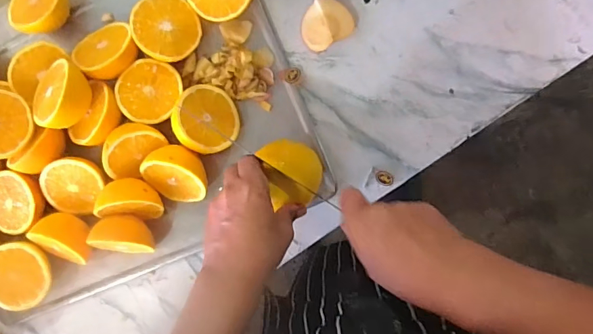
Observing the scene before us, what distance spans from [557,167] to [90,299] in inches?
42.46

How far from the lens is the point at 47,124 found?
44.9 cm

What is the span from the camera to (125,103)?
463 millimetres

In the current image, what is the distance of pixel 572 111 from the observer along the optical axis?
1.122 meters

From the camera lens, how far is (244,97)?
488mm

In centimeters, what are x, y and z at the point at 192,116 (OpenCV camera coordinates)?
(-11.0, -5.3, 44.7)

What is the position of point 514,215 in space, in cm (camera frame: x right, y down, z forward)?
(52.7, 11.8, 114.1)

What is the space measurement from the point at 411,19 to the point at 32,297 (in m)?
0.535

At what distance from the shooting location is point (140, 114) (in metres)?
0.466

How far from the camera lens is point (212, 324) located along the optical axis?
1.114 feet

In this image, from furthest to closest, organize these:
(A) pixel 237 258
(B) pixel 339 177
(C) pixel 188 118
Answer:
1. (B) pixel 339 177
2. (C) pixel 188 118
3. (A) pixel 237 258

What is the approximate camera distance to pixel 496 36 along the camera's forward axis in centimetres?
49.0

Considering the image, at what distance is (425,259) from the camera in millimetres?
353

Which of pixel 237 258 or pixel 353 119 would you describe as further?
pixel 353 119

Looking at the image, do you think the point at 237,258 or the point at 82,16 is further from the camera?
the point at 82,16

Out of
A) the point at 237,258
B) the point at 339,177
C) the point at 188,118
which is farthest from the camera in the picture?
the point at 339,177

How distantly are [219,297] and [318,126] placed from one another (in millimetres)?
232

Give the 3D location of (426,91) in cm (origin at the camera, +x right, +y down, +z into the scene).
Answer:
(13.8, -8.2, 49.5)

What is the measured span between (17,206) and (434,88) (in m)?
0.493

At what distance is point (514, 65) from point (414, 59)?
0.328 ft

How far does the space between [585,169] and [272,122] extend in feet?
3.066

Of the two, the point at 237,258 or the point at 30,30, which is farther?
the point at 30,30

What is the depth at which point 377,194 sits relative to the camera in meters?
0.496
